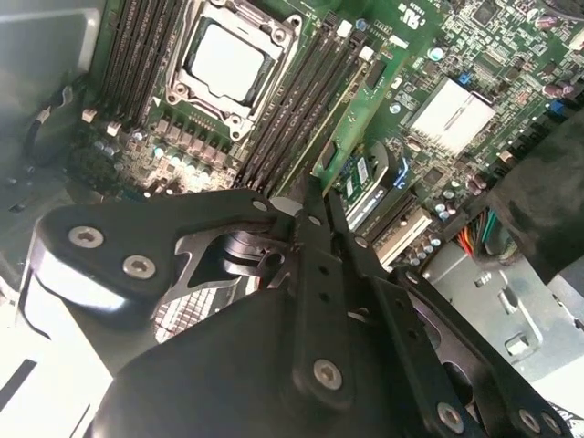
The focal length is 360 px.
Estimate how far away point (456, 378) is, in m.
0.10
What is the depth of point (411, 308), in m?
0.10
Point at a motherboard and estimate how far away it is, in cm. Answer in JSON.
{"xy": [404, 102], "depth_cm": 26.6}
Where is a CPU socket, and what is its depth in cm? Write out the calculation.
Location: (234, 55)
Opposite edges: (176, 49), (280, 81)
Apparent size = √((280 - 176)² + (81 - 49)²) = 109 px
Physical size ≈ 7.7 cm
Depth = focal length · physical size / apparent size = 360 · 7.7 / 109 = 25.4 cm
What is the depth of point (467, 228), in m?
0.29
